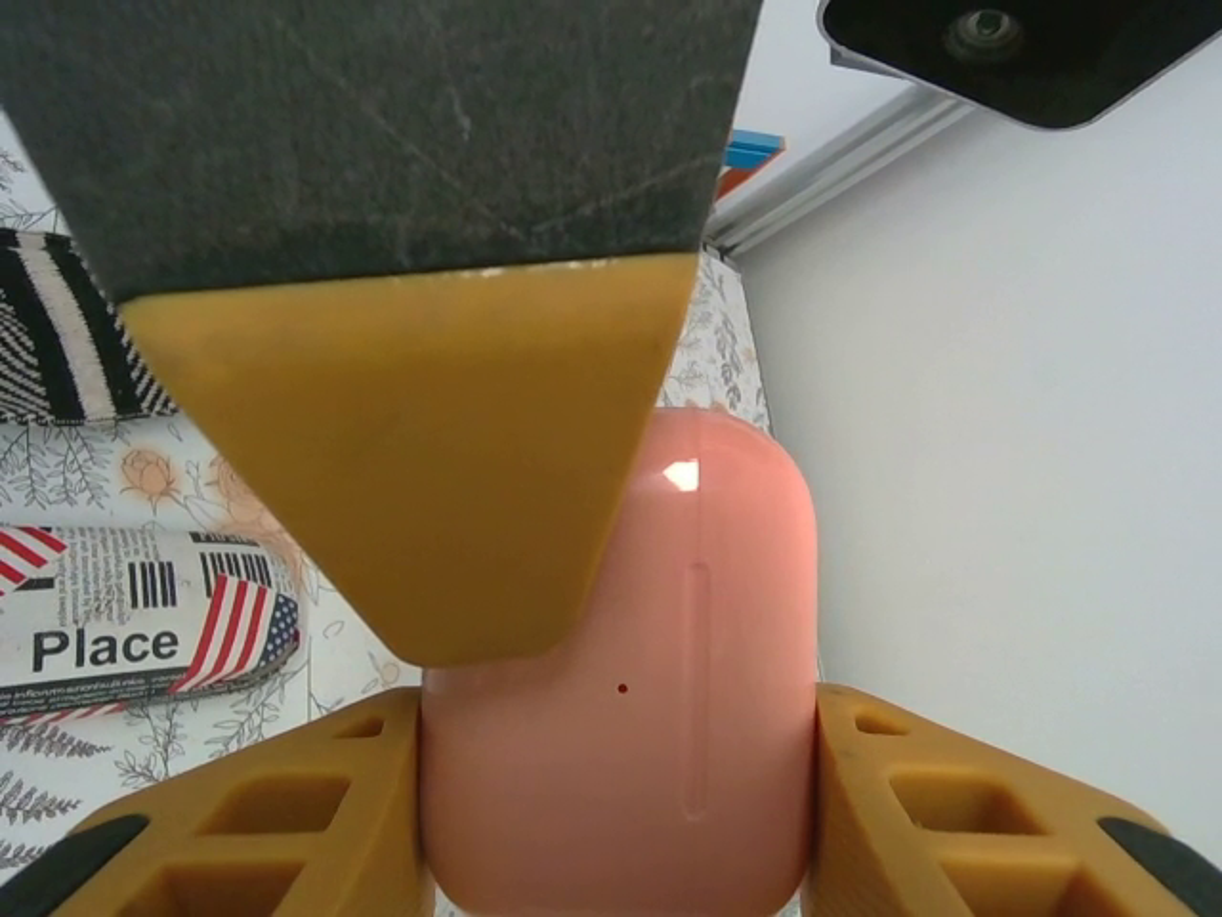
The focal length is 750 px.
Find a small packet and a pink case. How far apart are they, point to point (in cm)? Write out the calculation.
Small packet: pixel (117, 616), depth: about 25.2 cm
Pink case: pixel (621, 772), depth: about 7.6 cm
Offset in the image plane: about 16.9 cm
Depth offset = 25.2 - 7.6 = 17.6 cm
Distance = sqrt(offset in the image plane^2 + depth offset^2) = sqrt(16.9^2 + 17.6^2) = 24.4 cm
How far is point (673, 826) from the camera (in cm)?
7.6
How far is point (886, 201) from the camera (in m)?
0.74
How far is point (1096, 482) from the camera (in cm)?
55.7
